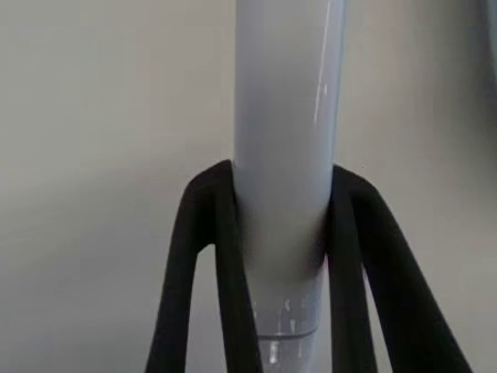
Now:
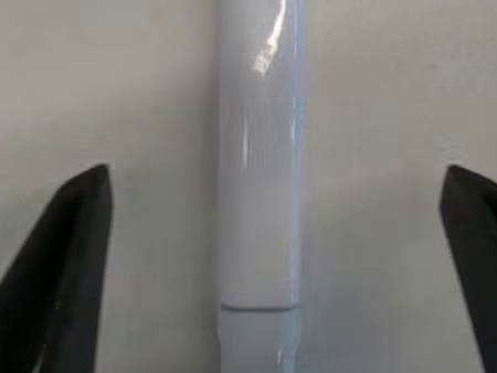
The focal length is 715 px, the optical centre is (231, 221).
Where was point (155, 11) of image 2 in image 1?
[80, 31]
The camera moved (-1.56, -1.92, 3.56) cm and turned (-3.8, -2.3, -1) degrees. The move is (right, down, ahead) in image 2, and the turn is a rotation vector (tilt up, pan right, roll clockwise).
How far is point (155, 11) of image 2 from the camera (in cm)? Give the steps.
In image 1: (80, 31)
Lens distortion: small
With the camera's turn undone = (80, 31) rotated by (3.8, 2.3, 1) degrees = (111, -22)
Disparity in x = 111 - 155 = -44 px
Pixels from centre = 111 - 231 = -120 px
Depth = (focal length * move right - pixels from centre * move ahead) / disparity = (715 * (-1.56) - (-120) * 3.56) / (-44) = (-1115.4 - (-427.2)) / (-44) = -688.2 / (-44) = 15.6 cm
